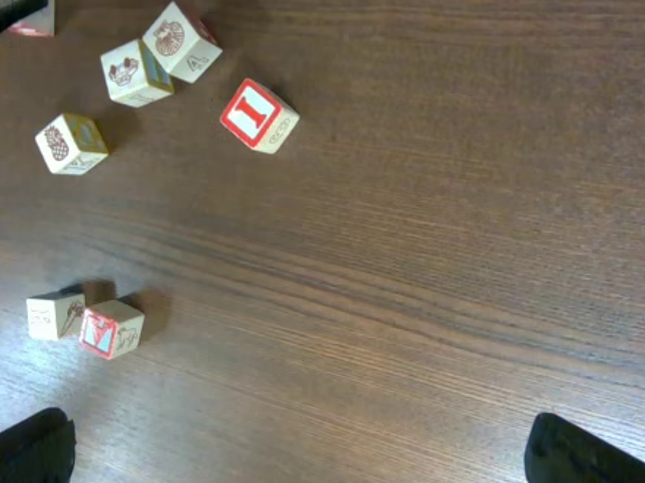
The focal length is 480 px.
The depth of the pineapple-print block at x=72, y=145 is 323 mm.
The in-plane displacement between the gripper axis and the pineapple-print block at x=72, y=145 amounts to 155 mm left and 9 mm up.
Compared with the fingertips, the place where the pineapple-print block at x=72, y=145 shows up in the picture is higher.
